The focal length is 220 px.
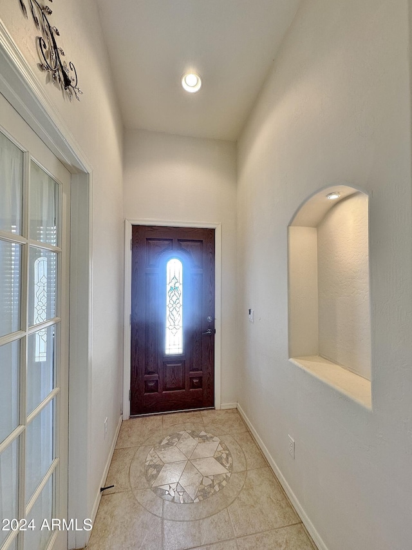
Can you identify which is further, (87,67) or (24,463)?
(87,67)

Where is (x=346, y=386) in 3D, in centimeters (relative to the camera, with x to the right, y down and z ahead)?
(70, 56, 112)

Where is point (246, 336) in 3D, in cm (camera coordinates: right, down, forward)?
(43, 66, 238)

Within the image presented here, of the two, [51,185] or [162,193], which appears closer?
[51,185]

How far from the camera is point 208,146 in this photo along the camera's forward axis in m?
2.64

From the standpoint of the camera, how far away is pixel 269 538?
1257 millimetres

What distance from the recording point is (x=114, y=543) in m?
1.23

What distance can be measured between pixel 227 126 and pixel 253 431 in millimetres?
3119

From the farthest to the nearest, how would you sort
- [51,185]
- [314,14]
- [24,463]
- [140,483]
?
[140,483] → [314,14] → [51,185] → [24,463]

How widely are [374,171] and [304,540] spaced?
1.93 metres

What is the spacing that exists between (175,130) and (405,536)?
3.24 meters

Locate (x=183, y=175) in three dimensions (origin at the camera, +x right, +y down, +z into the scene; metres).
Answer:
(-0.26, -1.14, 2.58)

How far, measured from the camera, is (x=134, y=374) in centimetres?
243

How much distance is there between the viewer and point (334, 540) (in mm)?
1100

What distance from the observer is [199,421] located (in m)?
2.33

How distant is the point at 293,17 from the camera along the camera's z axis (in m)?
1.48

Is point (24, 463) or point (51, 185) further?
point (51, 185)

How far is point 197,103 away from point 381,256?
215 centimetres

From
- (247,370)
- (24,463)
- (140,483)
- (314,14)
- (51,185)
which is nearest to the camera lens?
(24,463)

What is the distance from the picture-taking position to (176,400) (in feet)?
8.21

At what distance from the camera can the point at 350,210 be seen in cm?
132

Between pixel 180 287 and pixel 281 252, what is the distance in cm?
127

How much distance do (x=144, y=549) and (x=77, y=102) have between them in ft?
7.74
